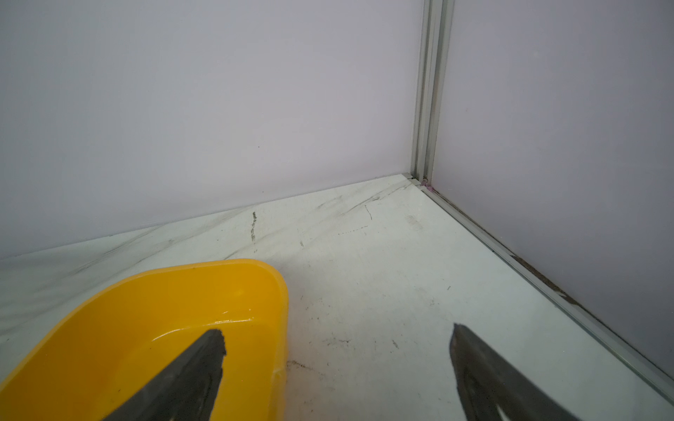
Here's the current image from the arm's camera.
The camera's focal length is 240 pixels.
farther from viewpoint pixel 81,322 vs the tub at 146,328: The tub at 146,328.
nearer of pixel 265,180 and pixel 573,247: Pixel 573,247.
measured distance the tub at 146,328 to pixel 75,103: 306 mm.
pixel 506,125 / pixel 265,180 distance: 366 mm.
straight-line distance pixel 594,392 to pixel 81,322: 367 mm.
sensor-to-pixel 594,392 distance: 164 mm.
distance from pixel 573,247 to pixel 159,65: 539 mm.
